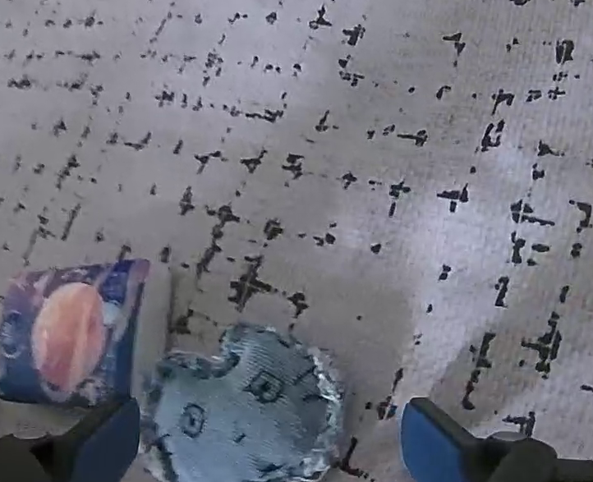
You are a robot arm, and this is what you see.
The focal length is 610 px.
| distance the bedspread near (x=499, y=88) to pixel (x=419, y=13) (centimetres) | 4.9 |
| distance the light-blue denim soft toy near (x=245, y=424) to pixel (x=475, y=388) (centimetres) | 6.3 |
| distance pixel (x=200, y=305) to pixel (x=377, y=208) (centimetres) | 6.8 |
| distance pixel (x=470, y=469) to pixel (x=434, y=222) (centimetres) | 9.8 |
